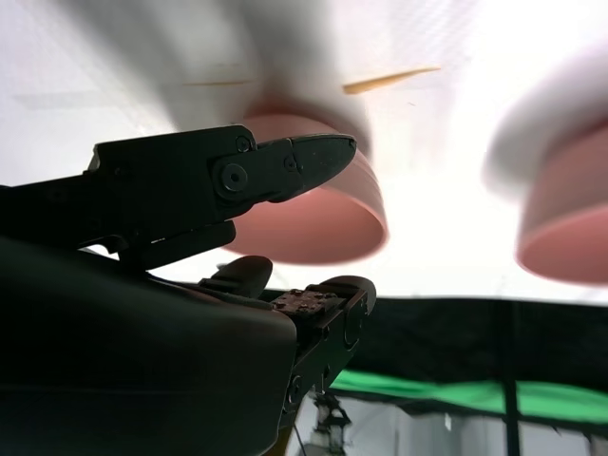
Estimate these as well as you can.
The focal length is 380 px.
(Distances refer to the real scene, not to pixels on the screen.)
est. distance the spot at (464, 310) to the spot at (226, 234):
85.8 cm
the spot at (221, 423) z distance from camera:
7.4 cm
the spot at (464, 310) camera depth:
84.4 cm
